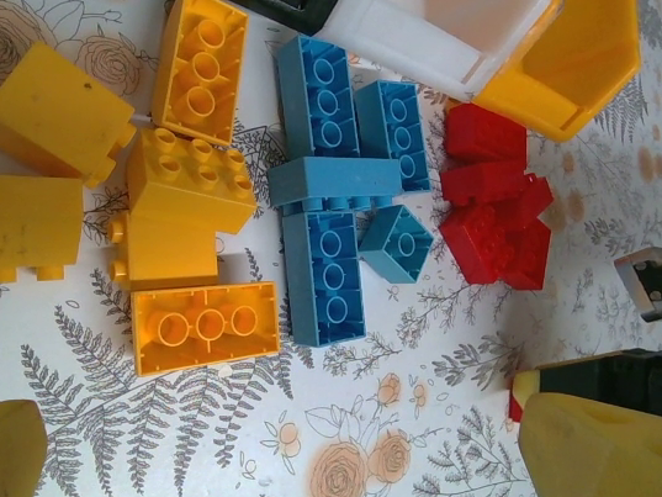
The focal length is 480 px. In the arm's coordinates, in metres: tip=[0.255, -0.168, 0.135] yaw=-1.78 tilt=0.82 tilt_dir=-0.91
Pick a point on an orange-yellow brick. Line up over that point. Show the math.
Orange-yellow brick: at (51, 115)
Spot straight below the gripper: (110, 364)
Offset right in the image ~ -0.033 m
Offset up in the image ~ 0.086 m
Image right, in the arm's axes = (cos(yaw), sin(yaw)) = (cos(-1.78), sin(-1.78)) = (-0.208, -0.978)
Image up, in the arm's axes = (-sin(yaw), cos(yaw)) = (0.978, -0.208)
Move = offset right * image right + offset up * image up = -0.033 * (-0.208, -0.978) + 0.086 * (0.978, -0.208) = (0.091, 0.014) m
Goal = tip + move = (0.255, -0.168) + (0.091, 0.014) = (0.346, -0.154) m
Length of the move = sqrt(0.091**2 + 0.014**2) = 0.092 m
Lined up to begin with (within 0.02 m)? 0.092 >= 0.02, so no
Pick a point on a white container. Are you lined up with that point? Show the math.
White container: at (439, 14)
Spot straight below the gripper: (110, 364)
Offset right in the image ~ 0.207 m
Offset up in the image ~ 0.220 m
Image right, in the arm's axes = (cos(yaw), sin(yaw)) = (cos(-1.78), sin(-1.78)) = (-0.208, -0.978)
Image up, in the arm's axes = (-sin(yaw), cos(yaw)) = (0.978, -0.208)
Move = offset right * image right + offset up * image up = 0.207 * (-0.208, -0.978) + 0.220 * (0.978, -0.208) = (0.172, -0.248) m
Goal = tip + move = (0.255, -0.168) + (0.172, -0.248) = (0.427, -0.416) m
Length of the move = sqrt(0.172**2 + (-0.248)**2) = 0.302 m
Lined up (within 0.02 m)? 0.302 >= 0.02, so no
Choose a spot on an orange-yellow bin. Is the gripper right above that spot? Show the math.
Orange-yellow bin: at (544, 105)
Spot straight below the gripper: (110, 364)
Offset right in the image ~ 0.275 m
Offset up in the image ~ 0.159 m
Image right, in the arm's axes = (cos(yaw), sin(yaw)) = (cos(-1.78), sin(-1.78)) = (-0.208, -0.978)
Image up, in the arm's axes = (-sin(yaw), cos(yaw)) = (0.978, -0.208)
Move = offset right * image right + offset up * image up = 0.275 * (-0.208, -0.978) + 0.159 * (0.978, -0.208) = (0.098, -0.302) m
Goal = tip + move = (0.255, -0.168) + (0.098, -0.302) = (0.353, -0.470) m
Length of the move = sqrt(0.098**2 + (-0.302)**2) = 0.318 m
Lined up (within 0.02 m)? 0.318 >= 0.02, so no
